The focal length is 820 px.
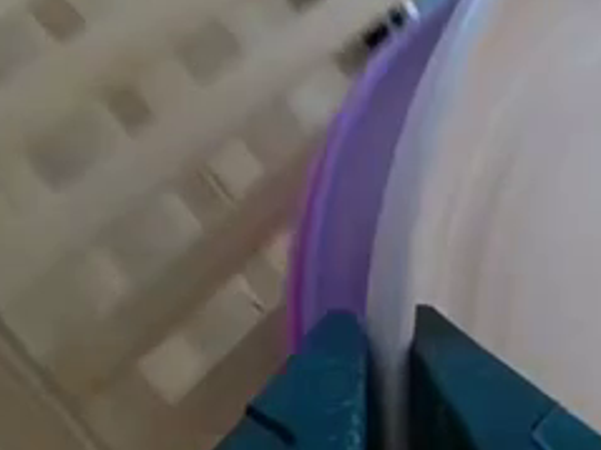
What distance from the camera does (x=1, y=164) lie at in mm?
181

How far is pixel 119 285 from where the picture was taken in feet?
0.62

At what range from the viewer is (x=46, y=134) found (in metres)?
0.19

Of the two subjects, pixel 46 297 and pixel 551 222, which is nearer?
pixel 551 222

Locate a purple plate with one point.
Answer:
(335,217)

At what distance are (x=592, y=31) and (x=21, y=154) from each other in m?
0.12

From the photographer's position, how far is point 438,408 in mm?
77

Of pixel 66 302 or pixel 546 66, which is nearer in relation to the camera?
pixel 546 66

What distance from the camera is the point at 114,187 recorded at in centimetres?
19.2

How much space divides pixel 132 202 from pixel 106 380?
1.64 inches

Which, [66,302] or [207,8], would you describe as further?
[207,8]

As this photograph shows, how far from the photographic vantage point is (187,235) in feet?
0.65

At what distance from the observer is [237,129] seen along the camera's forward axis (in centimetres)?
21.0

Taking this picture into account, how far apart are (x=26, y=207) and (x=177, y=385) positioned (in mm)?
54

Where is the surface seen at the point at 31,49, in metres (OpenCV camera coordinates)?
(-0.063, -0.041, 0.188)

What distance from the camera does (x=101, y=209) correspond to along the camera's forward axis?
0.19 m

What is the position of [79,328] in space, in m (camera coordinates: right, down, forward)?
(-0.050, 0.023, 0.184)

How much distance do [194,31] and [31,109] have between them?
4.7 centimetres
